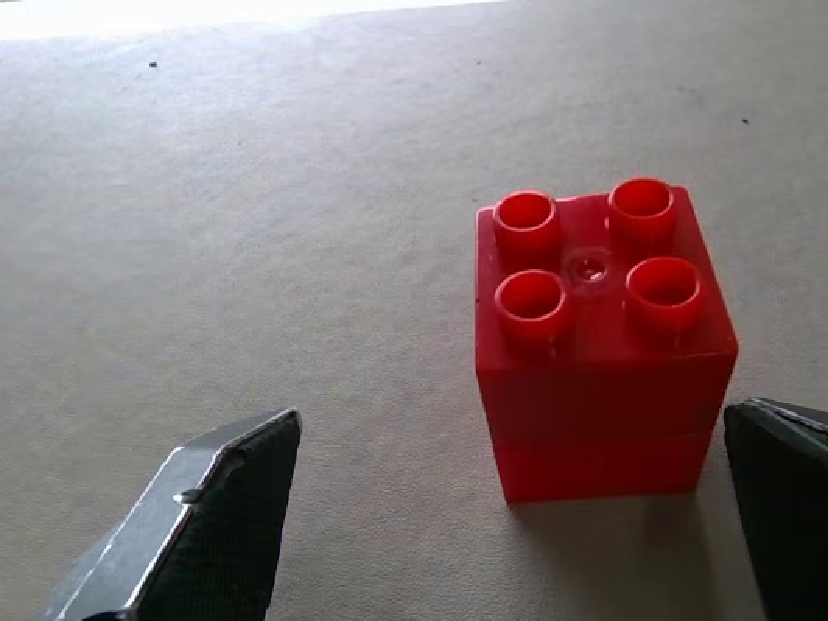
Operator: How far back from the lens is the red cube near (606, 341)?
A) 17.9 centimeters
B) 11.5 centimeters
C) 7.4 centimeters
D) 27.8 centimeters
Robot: C)
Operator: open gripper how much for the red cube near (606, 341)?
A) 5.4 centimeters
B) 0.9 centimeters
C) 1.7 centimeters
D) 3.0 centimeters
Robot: D)
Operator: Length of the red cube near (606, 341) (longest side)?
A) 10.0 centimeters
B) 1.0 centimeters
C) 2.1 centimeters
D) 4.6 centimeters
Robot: D)
